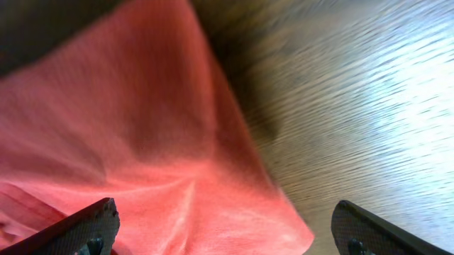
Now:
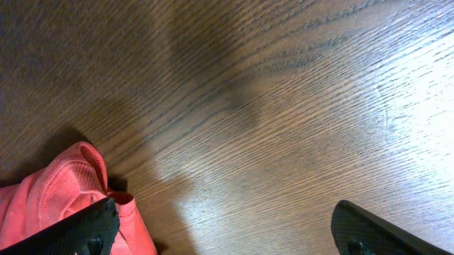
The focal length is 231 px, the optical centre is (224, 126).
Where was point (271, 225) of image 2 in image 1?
[298, 209]
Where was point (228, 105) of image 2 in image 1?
[281, 49]
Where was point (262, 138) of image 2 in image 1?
[315, 99]
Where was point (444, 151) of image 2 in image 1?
out of view
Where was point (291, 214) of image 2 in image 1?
[325, 197]
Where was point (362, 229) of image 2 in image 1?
on the gripper
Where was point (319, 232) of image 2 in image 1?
hidden
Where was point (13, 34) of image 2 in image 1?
out of view
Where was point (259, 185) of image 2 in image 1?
[297, 160]
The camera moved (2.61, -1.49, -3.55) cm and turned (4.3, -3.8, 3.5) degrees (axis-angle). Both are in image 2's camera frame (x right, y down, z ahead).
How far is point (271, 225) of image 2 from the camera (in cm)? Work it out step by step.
Same point in image 1: (298, 209)
Lens distortion: small
With the camera's turn undone = (298, 209) rotated by (-4.3, 3.8, -3.5) degrees = (324, 226)
Shift in x = 324 - 271 = 53 px
Pixels from centre = 324 - 224 = 100 px
Depth = (focal length × move right - pixels from centre × move ahead) / shift = (231 × 2.61 - 100 × (-3.55)) / 53 = (602.91 - (-355)) / 53 = 957.91 / 53 = 18.1 cm
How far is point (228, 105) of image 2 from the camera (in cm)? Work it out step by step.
Same point in image 1: (281, 49)
Lens distortion: small
With the camera's turn undone = (281, 49) rotated by (-4.3, 3.8, -3.5) degrees = (292, 63)
Shift in x = 292 - 228 = 64 px
Pixels from centre = 292 - 224 = 68 px
Depth = (focal length × move right - pixels from centre × move ahead) / shift = (231 × 2.61 - 68 × (-3.55)) / 64 = (602.91 - (-241.4)) / 64 = 844.31 / 64 = 13.2 cm
